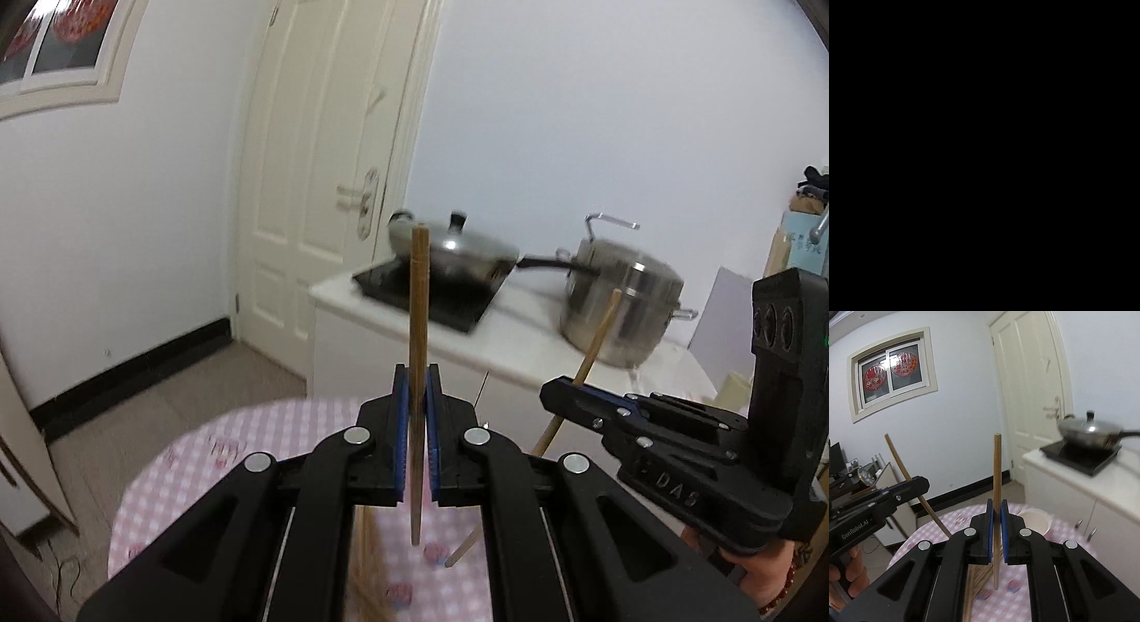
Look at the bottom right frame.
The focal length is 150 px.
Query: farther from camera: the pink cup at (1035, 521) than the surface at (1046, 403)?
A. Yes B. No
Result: B
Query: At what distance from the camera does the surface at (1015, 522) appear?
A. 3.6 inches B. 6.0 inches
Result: A
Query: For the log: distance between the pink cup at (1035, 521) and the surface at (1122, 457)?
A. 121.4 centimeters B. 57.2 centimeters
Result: B
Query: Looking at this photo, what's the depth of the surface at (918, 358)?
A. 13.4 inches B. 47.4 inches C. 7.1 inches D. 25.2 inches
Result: B
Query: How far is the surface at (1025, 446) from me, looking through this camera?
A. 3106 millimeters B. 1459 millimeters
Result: B
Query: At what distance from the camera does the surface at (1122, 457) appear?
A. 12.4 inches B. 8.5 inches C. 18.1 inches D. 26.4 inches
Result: C
